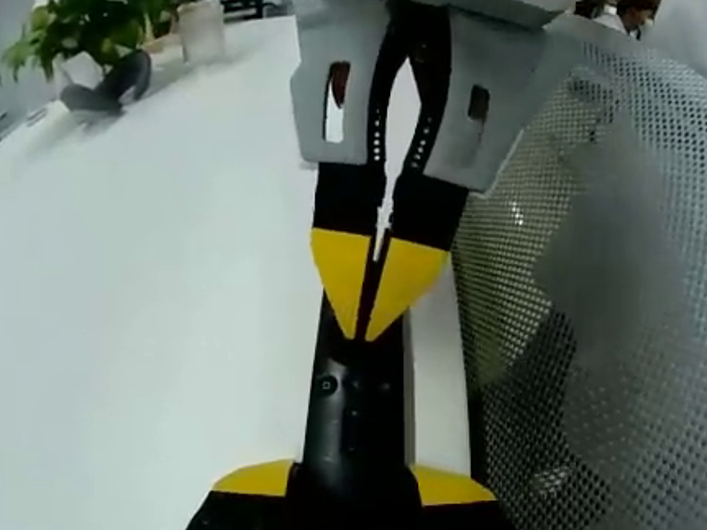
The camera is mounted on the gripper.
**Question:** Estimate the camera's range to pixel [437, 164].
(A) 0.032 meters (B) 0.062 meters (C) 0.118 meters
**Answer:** (C)

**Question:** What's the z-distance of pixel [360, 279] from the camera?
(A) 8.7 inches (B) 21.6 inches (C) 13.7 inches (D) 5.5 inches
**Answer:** (D)

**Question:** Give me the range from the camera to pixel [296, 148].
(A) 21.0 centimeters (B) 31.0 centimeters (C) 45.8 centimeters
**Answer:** (B)

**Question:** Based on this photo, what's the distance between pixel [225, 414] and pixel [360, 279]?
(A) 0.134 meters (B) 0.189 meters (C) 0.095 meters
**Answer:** (C)

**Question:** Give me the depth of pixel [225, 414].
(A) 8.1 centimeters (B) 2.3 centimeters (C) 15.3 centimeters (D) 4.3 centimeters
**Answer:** (C)

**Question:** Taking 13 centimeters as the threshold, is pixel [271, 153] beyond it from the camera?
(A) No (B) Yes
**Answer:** (B)

